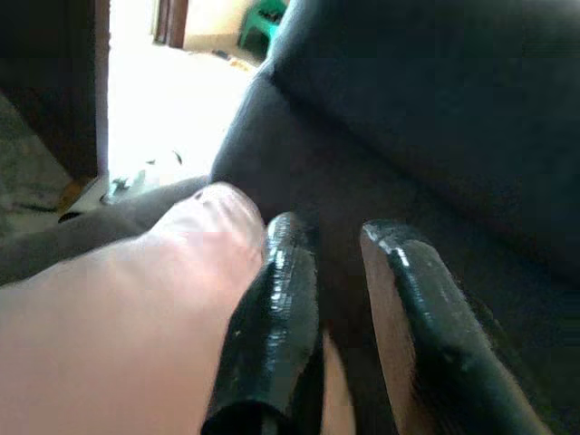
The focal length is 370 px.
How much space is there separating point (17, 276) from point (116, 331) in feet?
0.536

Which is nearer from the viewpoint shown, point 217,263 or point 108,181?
point 217,263

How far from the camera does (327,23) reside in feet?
1.249

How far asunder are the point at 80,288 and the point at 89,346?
5.1 cm

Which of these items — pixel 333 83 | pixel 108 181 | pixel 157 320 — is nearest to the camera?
pixel 157 320

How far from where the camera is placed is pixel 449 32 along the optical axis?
1.073 ft

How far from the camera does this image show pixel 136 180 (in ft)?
3.051

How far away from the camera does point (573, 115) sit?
30.0 cm

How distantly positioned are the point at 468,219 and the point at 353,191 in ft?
0.395

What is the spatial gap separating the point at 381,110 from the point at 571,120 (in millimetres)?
160

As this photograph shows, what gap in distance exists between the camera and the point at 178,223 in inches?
13.81

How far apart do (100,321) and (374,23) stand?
0.357 metres

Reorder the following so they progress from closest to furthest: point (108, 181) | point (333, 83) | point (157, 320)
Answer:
1. point (157, 320)
2. point (333, 83)
3. point (108, 181)

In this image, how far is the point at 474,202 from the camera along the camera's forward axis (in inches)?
14.11

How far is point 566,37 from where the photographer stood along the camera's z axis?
0.984 feet

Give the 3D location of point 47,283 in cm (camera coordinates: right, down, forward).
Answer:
(-18.2, 5.3, 27.5)

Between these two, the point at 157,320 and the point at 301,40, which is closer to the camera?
the point at 157,320

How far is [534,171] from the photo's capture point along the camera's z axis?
1.051 ft

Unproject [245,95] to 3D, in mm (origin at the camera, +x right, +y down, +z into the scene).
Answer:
(-58, -157, 486)

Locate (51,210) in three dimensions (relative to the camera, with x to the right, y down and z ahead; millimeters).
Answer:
(-683, -8, 1044)

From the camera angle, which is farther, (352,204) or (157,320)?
(352,204)

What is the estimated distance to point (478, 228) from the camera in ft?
1.211

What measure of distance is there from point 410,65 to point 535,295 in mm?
256
